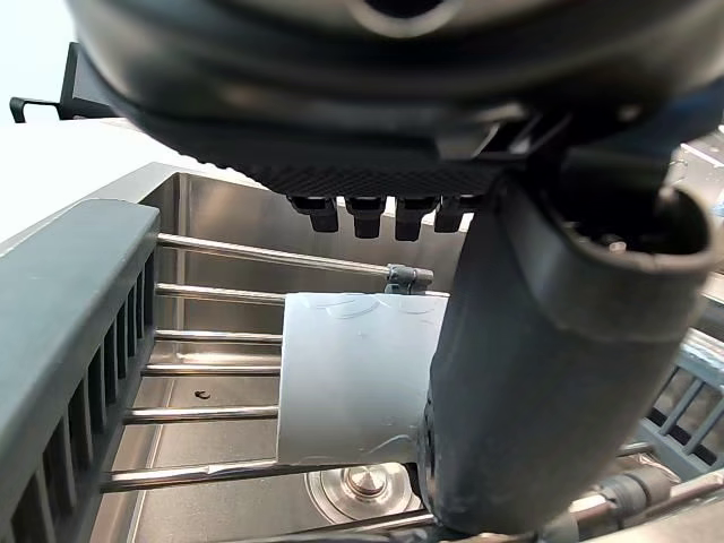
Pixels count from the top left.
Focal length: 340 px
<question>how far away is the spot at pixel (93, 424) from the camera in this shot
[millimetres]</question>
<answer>106 mm</answer>
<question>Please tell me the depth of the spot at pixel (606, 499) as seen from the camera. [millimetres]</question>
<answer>106 mm</answer>
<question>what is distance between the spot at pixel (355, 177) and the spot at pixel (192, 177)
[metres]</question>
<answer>0.300 m</answer>
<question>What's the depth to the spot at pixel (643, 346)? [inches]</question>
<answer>1.9 in</answer>
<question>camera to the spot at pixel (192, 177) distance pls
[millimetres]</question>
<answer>307 mm</answer>
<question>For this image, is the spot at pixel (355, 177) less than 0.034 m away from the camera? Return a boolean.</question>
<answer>false</answer>
